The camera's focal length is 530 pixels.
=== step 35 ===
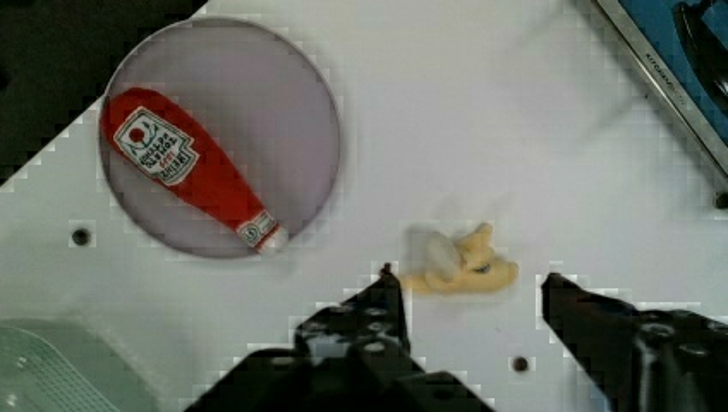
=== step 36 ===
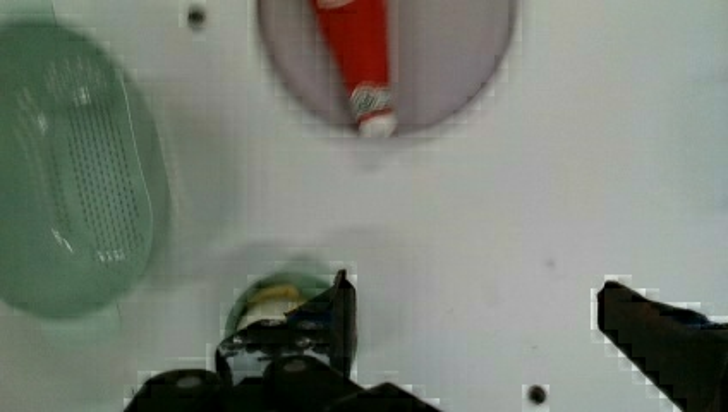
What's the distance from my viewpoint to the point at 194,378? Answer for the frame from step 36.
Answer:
0.096 m
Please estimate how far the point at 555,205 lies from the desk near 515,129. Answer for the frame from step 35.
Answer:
0.090 m
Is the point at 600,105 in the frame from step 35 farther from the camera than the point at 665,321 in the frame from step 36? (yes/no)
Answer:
Yes
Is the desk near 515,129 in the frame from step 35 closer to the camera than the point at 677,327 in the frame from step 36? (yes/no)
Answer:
No
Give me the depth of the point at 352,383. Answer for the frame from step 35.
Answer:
0.101 m
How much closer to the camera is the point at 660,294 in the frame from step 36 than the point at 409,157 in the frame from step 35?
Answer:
0.102 m
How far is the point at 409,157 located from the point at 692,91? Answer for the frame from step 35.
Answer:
0.280 m
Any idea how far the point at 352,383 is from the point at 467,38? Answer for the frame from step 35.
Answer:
0.515 m
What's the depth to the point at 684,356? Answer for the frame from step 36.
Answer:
0.129 m
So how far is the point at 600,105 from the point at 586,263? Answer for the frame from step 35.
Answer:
0.167 m
